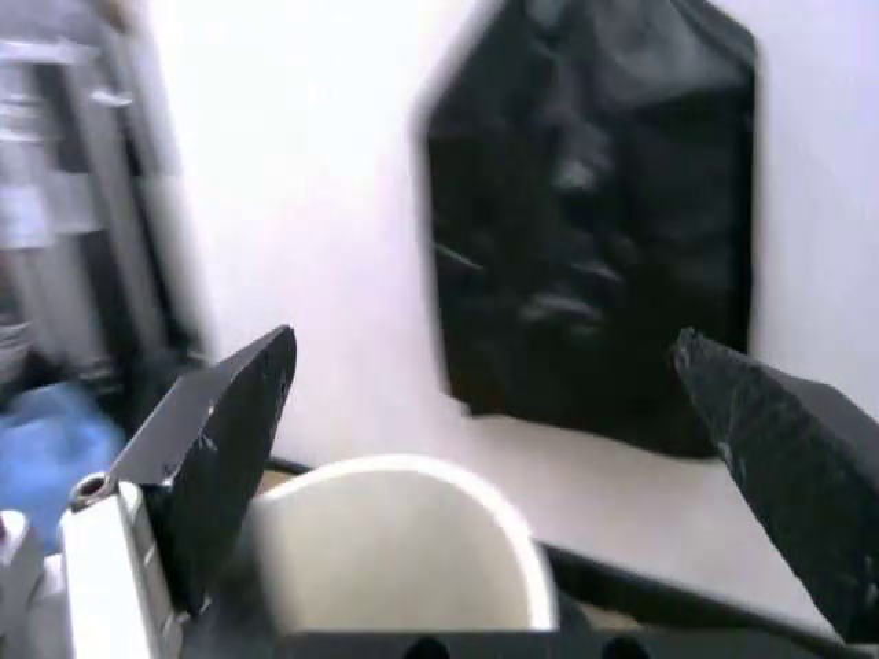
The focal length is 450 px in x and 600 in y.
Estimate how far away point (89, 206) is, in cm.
114.4
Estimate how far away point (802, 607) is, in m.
0.450
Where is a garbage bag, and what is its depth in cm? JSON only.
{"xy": [591, 131], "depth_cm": 37.2}
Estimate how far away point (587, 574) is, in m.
0.565
